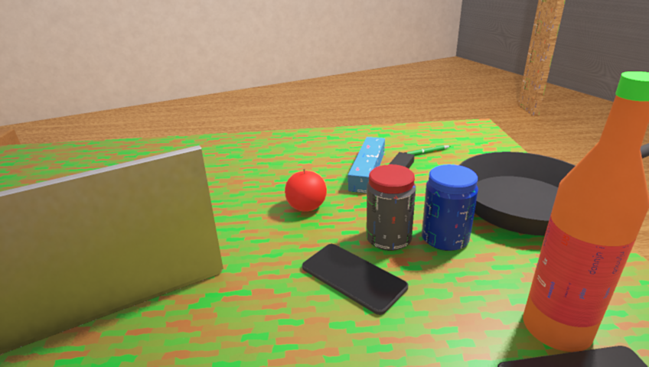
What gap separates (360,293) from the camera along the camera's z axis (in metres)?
0.54

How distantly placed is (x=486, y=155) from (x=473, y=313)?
0.39 metres

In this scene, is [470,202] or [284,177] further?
[284,177]

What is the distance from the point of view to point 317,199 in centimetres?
70.2

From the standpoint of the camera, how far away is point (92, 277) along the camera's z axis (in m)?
0.49

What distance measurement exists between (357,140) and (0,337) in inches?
29.55

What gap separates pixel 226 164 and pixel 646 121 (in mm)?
750

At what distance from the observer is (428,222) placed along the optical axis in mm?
615

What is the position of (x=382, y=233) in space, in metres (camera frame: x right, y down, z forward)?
(0.086, 0.075, 0.609)

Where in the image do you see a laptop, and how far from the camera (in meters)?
(102, 243), 0.478 meters

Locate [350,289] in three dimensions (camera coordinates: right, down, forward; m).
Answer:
(0.034, 0.142, 0.549)

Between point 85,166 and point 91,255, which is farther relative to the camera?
point 85,166

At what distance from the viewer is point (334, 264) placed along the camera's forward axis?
594mm

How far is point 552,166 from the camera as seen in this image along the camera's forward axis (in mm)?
774

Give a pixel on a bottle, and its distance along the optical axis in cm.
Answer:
[592,227], 38.5 cm

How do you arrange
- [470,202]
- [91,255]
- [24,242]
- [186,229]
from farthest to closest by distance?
[470,202] → [186,229] → [91,255] → [24,242]

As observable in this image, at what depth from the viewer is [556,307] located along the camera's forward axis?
0.44 meters

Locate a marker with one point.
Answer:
[428, 150]

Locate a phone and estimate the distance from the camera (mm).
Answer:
(356,278), 566 mm

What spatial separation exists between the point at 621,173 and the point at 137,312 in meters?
0.57

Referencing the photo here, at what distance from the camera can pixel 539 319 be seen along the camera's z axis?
46.7cm
